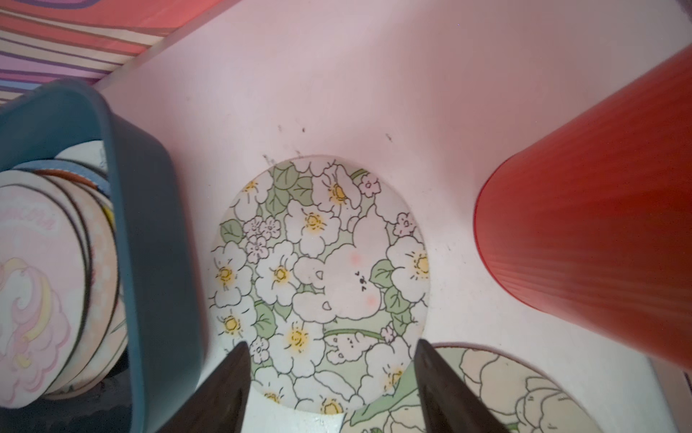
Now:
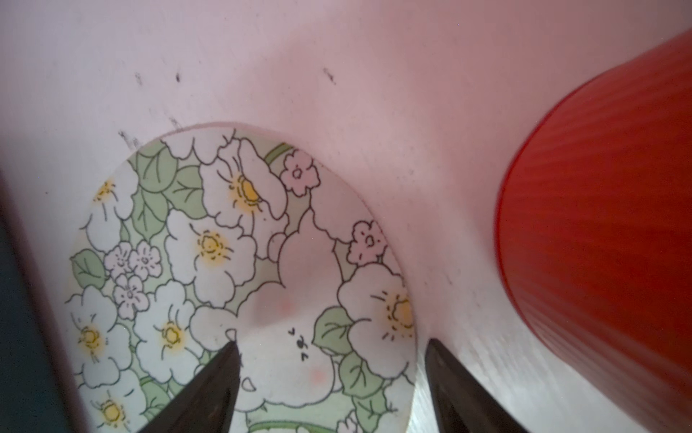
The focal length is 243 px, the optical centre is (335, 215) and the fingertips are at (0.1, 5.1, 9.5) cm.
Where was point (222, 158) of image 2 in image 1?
[326, 174]
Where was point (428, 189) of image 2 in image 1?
[439, 199]
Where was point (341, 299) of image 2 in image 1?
[388, 255]
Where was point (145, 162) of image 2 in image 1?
[279, 172]
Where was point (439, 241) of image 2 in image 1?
[444, 226]
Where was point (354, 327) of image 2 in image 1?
[395, 272]
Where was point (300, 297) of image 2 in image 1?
[364, 253]
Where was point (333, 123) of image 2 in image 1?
[390, 161]
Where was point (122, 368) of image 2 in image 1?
[243, 294]
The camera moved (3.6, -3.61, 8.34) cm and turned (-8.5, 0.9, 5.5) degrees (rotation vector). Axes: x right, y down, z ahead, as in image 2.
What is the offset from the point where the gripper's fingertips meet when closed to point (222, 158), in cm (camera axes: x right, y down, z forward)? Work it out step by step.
In image 1: (326, 174)
Lens distortion: small
Corrected for the turn = (326, 174) rotated by (8.5, -0.9, -5.5) degrees = (316, 137)
Disparity in x = 316 - 222 = 94 px
Pixels from centre = 316 - 335 = -19 px
Depth = (focal length · move right - pixels from centre · move ahead) / disparity = (243 · 3.6 - (-19) · 8.34) / 94 = (874.8 - (-158.46)) / 94 = 1033.26 / 94 = 11.0 cm
Right of the camera ≈ -5.1 cm
Down from the camera ≈ -2.4 cm
Offset = (right, down, depth) - fingertips = (-5.1, -2.4, 11.0) - (0.1, 5.1, 9.5) = (-5.2, -7.5, 1.5) cm
Between the fingers? no
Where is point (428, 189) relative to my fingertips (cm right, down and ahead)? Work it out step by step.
In image 1: (439, 199)
Lens distortion: small
Corrected for the turn = (439, 199) rotated by (8.5, -0.9, -5.5) degrees = (433, 152)
Disparity in y = 152 - 189 = -37 px
Pixels from centre = 152 - 215 = -63 px
Depth = (focal length · move down - pixels from centre · move ahead) / disparity = (243 · (-3.61) - (-63) · 8.34) / (-37) = (-877.23 - (-525.42)) / (-37) = -351.81 / (-37) = 9.5 cm
Right of the camera = (x - centre x) · depth / focal length = (428 - 335) · 9.5 / 243 = 3.6 cm
Down from the camera = (y - centre y) · depth / focal length = (189 - 215) · 9.5 / 243 = -1.0 cm
Offset = (right, down, depth) - fingertips = (3.6, -1.0, 9.5) - (0.1, 5.1, 9.5) = (3.5, -6.1, 0.0) cm
Between the fingers? no
